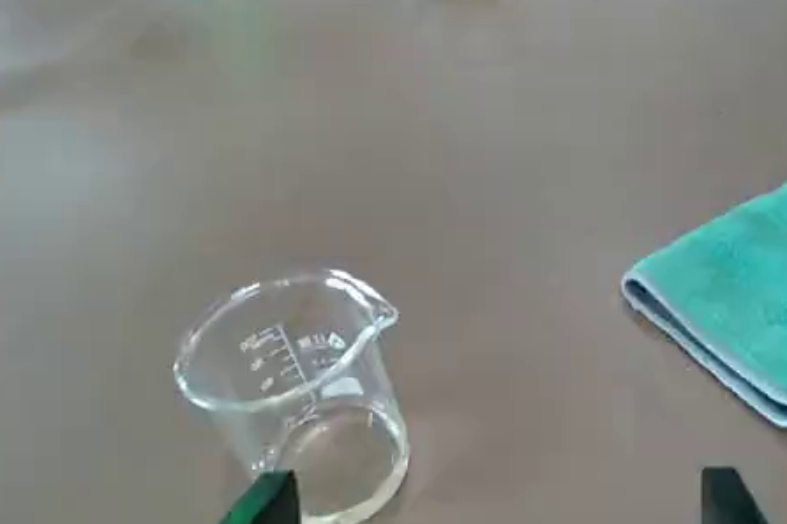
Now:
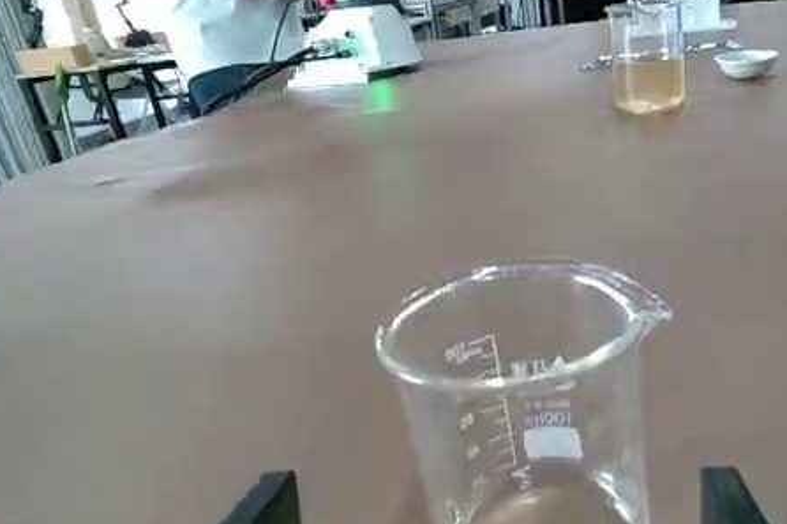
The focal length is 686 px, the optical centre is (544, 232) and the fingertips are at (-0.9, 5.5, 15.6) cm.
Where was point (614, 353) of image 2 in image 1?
[356, 354]
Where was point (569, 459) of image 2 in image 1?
[353, 396]
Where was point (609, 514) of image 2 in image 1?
[381, 433]
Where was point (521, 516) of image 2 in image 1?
[317, 444]
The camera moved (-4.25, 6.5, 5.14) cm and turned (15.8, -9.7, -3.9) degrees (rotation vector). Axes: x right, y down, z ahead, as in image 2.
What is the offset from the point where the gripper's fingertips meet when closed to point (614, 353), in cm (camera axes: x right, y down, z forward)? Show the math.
Same point in image 1: (356, 354)
Lens distortion: small
Without the rotation = (356, 354) rotated by (-15.8, 9.7, 3.9) degrees = (451, 547)
Shift in y = 547 - 353 = 194 px
Pixels from centre = 547 - 232 = 315 px
Depth = (focal length · move down - pixels from centre · move ahead) / shift = (686 · 6.5 - 315 · 5.14) / 194 = (4459 - 1619.1) / 194 = 2839.9 / 194 = 14.6 cm
Right of the camera = (x - centre x) · depth / focal length = (614 - 544) · 14.6 / 686 = 1.5 cm
Down from the camera = (y - centre y) · depth / focal length = (353 - 232) · 14.6 / 686 = 2.6 cm
Offset = (right, down, depth) - fingertips = (1.5, 2.6, 14.6) - (-0.9, 5.5, 15.6) = (2.4, -2.9, -1.0) cm
If I closed now, would that point be between the fingertips? no
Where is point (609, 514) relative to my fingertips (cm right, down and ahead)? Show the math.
Same point in image 1: (381, 433)
Lens distortion: small
Without the rotation = (381, 433) rotated by (-15.8, 9.7, 3.9) degrees = (466, 644)
Shift in x = 466 - 609 = -143 px
Pixels from centre = 466 - 544 = -78 px
Depth = (focal length · move right - pixels from centre · move ahead) / shift = (686 · (-4.25) - (-78) · 5.14) / (-143) = (-2915.5 - (-400.92)) / (-143) = -2514.58 / (-143) = 17.6 cm
Right of the camera = (x - centre x) · depth / focal length = (609 - 544) · 17.6 / 686 = 1.7 cm
Down from the camera = (y - centre y) · depth / focal length = (514 - 232) · 17.6 / 686 = 7.2 cm
Offset = (right, down, depth) - fingertips = (1.7, 7.2, 17.6) - (-0.9, 5.5, 15.6) = (2.6, 1.7, 2.0) cm
If I closed now, would that point be between the fingertips? no
